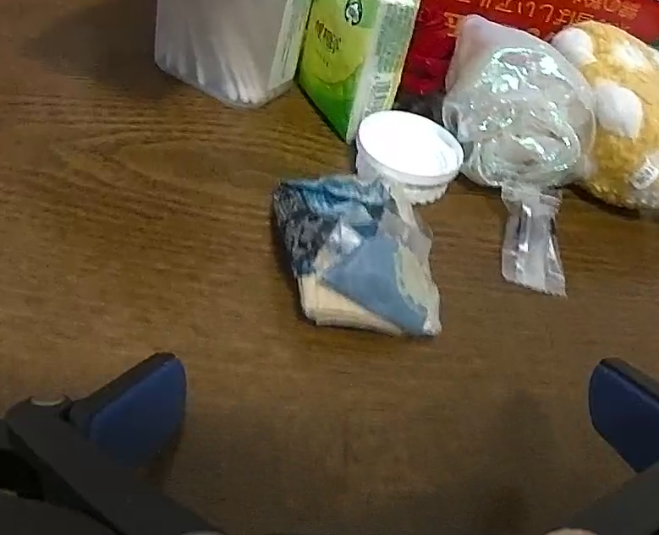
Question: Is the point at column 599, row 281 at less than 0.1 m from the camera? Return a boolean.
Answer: False

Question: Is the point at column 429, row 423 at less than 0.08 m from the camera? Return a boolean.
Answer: False

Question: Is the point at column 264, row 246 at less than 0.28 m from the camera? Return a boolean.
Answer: True

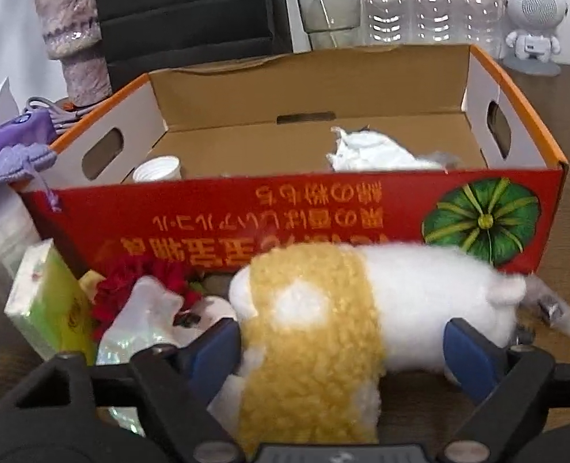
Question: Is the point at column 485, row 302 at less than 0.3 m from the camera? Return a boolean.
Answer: True

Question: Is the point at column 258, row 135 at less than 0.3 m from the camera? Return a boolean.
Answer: False

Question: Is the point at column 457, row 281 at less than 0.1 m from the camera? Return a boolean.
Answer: False

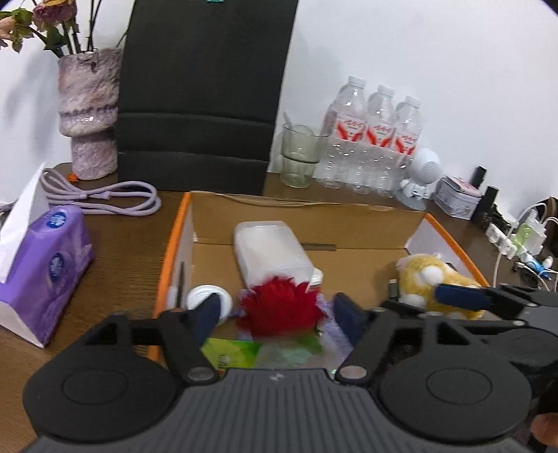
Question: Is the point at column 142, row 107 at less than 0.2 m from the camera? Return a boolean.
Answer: False

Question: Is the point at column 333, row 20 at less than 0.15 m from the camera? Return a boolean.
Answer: False

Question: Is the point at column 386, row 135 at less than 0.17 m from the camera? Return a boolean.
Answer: False

